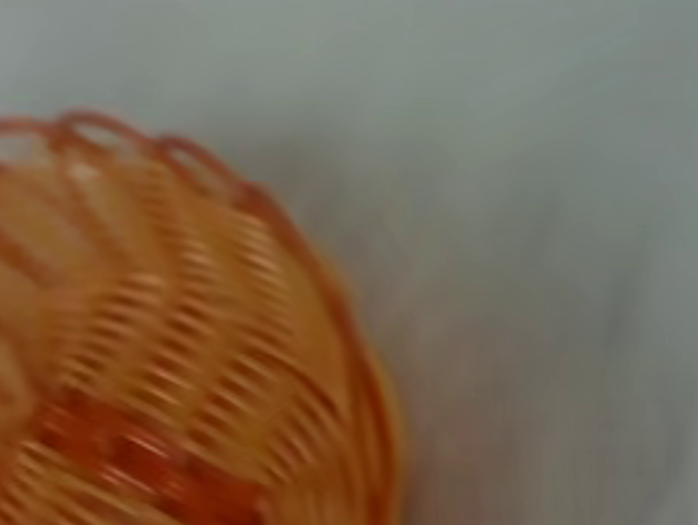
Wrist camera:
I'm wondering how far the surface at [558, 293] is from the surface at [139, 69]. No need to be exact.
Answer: 14 centimetres.
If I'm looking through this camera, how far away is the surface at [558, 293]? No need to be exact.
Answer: 33 centimetres.
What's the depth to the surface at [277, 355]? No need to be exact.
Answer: 36 centimetres.
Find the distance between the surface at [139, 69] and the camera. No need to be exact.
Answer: 42 centimetres.
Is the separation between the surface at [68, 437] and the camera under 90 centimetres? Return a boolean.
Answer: True
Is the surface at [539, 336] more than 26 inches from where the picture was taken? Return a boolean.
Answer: False
